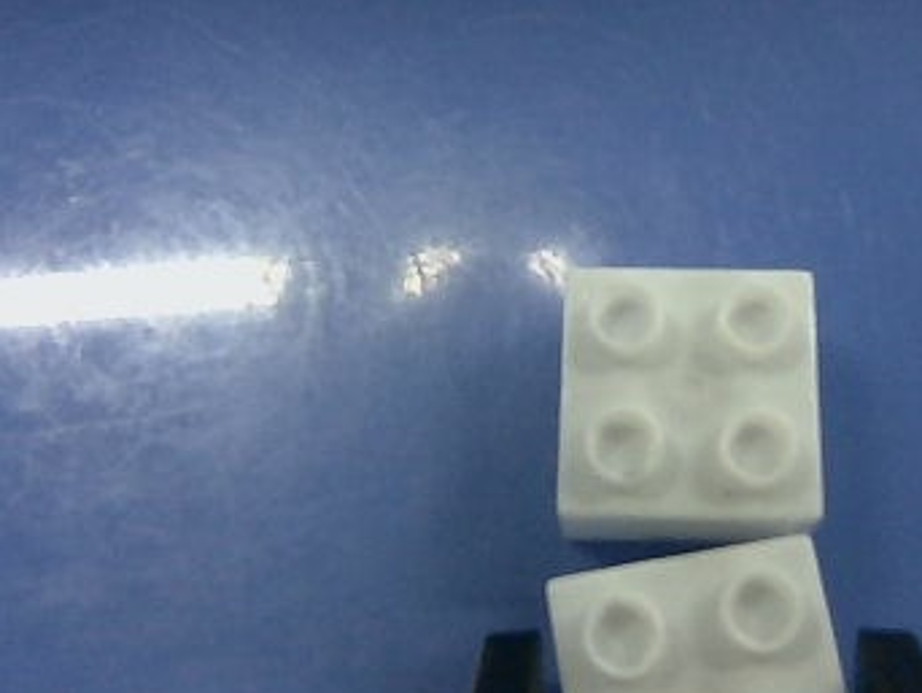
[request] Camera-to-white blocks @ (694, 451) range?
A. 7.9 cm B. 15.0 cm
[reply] B
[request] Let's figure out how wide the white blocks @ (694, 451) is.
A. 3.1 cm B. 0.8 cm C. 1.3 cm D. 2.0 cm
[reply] A
